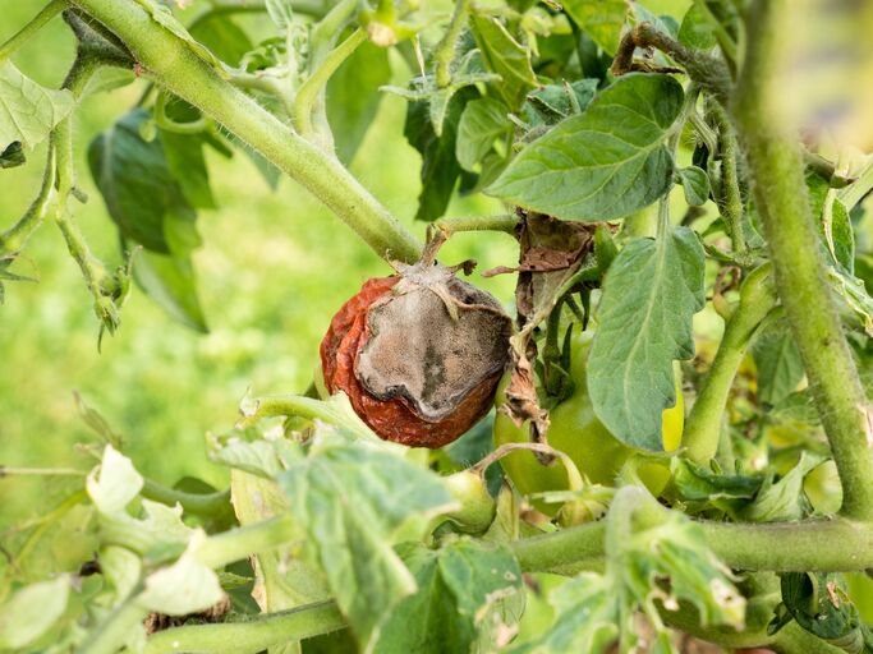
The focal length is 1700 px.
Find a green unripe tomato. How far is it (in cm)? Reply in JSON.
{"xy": [578, 440], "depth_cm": 47.7}
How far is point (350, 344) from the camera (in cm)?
49.3
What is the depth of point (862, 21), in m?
0.323
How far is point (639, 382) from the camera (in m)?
0.447
